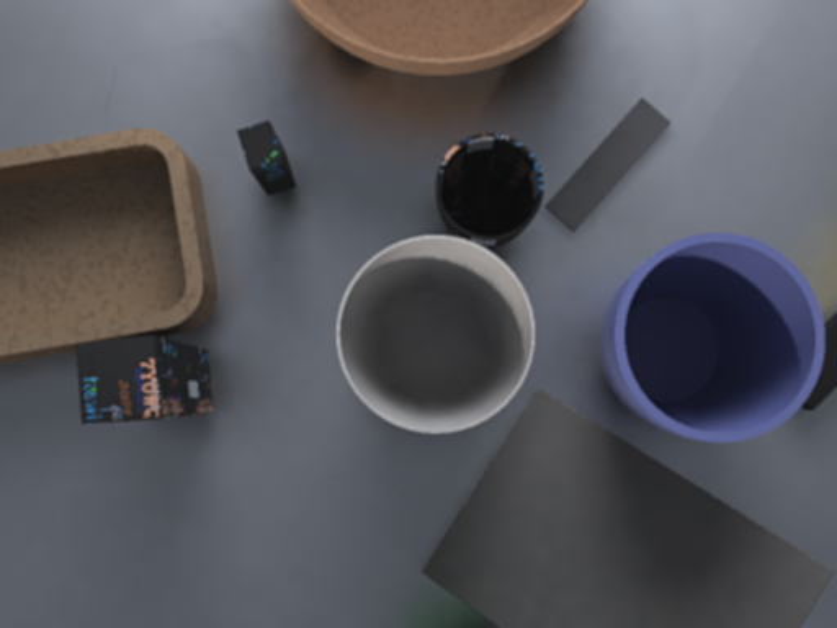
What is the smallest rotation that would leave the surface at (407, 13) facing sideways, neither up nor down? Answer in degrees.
90
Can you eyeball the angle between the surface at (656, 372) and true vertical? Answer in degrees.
90
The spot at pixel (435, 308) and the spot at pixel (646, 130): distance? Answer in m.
0.148
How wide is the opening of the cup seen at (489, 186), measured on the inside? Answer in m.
0.046
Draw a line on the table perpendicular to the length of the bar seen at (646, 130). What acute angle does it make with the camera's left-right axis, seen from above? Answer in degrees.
43
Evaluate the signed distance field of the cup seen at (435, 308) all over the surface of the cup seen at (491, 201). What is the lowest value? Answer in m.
0.009
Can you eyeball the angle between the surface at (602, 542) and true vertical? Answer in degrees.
74
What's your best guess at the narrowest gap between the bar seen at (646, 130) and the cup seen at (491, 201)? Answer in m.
0.015
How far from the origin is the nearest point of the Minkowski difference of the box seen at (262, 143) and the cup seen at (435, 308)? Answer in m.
0.072
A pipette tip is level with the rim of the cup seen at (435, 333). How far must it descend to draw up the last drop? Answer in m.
0.104
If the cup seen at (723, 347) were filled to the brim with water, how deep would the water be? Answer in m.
0.107
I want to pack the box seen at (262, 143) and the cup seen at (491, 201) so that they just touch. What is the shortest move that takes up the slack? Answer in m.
0.074
